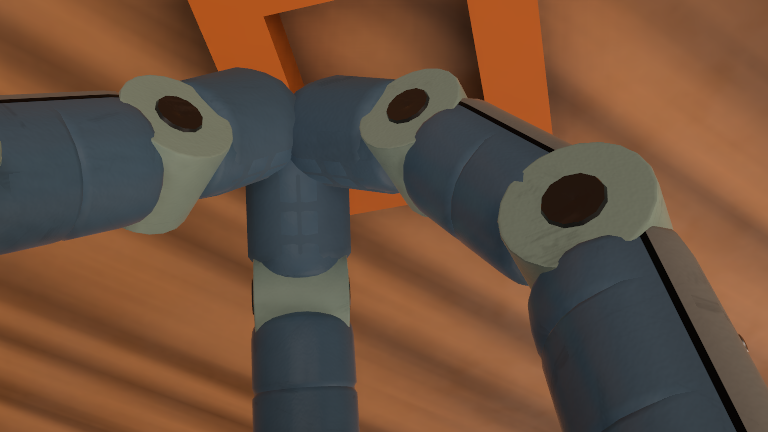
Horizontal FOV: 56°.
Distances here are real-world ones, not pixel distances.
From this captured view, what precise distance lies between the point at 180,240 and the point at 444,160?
0.225 meters

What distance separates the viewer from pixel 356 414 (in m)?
0.122

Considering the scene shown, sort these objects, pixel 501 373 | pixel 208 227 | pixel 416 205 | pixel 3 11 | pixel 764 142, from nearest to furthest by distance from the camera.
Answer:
pixel 416 205 → pixel 3 11 → pixel 764 142 → pixel 208 227 → pixel 501 373

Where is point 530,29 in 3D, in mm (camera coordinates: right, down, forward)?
(44, -56, 218)

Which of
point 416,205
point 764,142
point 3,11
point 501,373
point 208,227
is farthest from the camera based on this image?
point 501,373

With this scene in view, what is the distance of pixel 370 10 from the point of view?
234mm

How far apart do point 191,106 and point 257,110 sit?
12mm

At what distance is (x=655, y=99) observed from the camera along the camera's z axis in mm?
254

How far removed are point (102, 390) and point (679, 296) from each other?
1.151 ft

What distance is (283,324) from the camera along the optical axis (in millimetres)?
120

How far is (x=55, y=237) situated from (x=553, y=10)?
0.187 m

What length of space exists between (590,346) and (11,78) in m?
0.245

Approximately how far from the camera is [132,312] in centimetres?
32.7

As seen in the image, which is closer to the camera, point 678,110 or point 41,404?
point 678,110

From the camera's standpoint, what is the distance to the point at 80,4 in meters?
0.235

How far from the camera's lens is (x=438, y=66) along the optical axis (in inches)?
9.72

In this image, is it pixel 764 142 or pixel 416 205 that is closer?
pixel 416 205

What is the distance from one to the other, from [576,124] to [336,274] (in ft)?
0.533

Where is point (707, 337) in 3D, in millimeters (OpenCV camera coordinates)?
(28, 11, 63)

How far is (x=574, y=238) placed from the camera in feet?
0.248

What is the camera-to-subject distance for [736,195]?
0.280 meters

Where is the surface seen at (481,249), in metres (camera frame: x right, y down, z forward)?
(0.012, 0.004, 0.090)

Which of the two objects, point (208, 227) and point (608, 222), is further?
point (208, 227)
